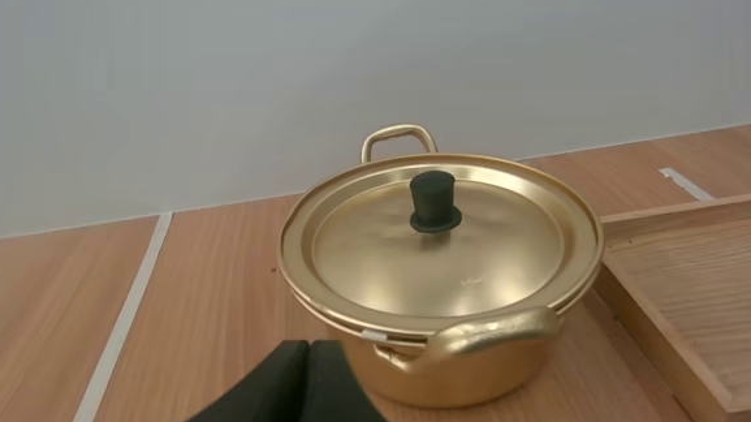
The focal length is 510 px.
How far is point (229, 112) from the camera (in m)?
0.436
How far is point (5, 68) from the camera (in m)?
0.396
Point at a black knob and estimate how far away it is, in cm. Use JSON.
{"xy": [435, 202], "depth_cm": 25.7}
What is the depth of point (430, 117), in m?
0.460
